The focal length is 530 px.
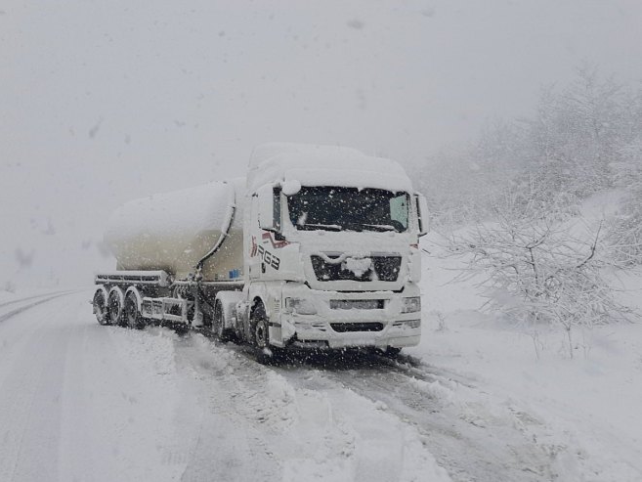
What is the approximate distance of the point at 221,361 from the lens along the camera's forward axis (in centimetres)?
817

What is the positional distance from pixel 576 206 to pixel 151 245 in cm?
972

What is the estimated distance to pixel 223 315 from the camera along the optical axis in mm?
9248

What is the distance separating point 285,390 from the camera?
587cm

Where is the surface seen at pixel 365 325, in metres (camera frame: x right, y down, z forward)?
(0.62, 1.15, 7.24)

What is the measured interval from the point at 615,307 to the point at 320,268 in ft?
20.0

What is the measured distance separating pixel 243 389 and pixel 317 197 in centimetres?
279

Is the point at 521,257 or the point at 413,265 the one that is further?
the point at 521,257

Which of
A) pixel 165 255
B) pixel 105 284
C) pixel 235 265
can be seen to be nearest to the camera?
pixel 235 265

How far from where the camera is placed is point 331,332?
7.00m

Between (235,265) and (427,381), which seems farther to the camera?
(235,265)

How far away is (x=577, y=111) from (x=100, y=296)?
116 feet

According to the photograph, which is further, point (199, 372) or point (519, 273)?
point (519, 273)

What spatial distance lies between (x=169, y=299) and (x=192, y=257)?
1.42 m

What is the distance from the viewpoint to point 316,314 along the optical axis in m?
6.98

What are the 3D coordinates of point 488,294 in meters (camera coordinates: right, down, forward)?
(3.34, 1.07, 10.56)

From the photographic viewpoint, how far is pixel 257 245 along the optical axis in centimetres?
823

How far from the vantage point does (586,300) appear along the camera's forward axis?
9293 millimetres

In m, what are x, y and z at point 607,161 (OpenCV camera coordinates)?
(18.04, -4.99, 33.27)

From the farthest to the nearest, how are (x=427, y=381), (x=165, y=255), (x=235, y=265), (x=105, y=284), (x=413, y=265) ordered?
(x=105, y=284) > (x=165, y=255) > (x=235, y=265) > (x=413, y=265) > (x=427, y=381)

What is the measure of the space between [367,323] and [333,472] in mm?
3702

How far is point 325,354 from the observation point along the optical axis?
8.82 meters

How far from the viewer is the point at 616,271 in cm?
1002
